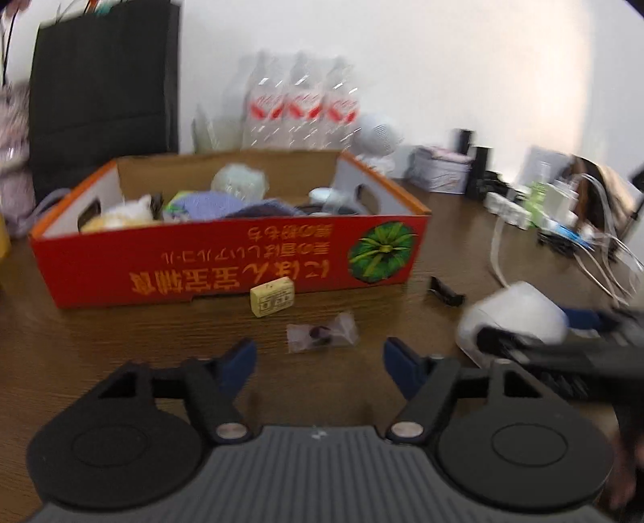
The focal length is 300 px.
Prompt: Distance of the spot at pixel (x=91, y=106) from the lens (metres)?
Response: 0.284

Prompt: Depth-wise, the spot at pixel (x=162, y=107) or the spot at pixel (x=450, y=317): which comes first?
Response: spot at pixel (x=450, y=317)

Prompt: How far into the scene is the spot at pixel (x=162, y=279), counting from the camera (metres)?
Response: 0.200

